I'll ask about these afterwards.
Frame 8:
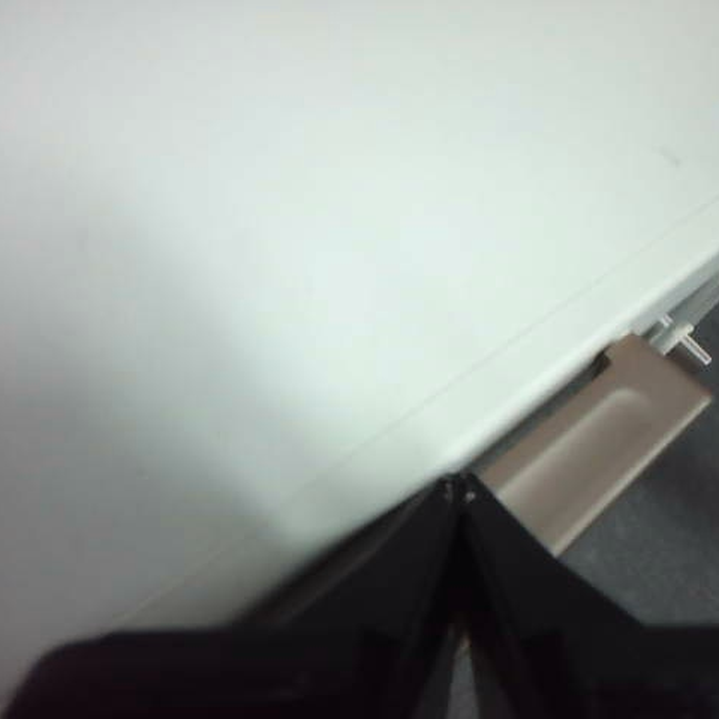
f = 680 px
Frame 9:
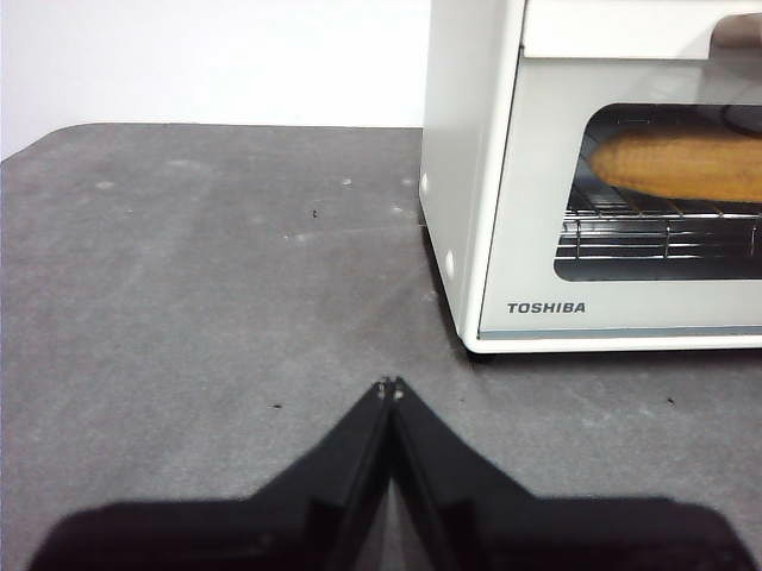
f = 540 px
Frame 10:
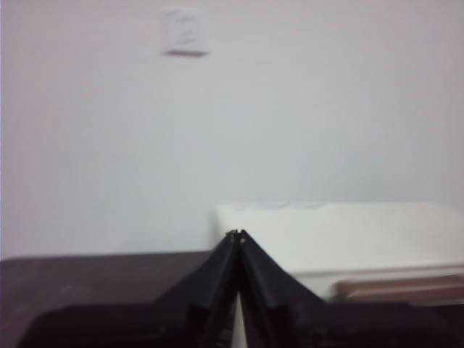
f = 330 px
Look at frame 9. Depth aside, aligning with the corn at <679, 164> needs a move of 12.8cm right and 3.7cm up.
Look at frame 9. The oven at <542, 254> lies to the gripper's right.
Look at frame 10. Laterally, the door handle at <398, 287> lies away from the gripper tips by 13.5cm right.
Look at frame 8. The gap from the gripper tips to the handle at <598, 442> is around 4.6cm.
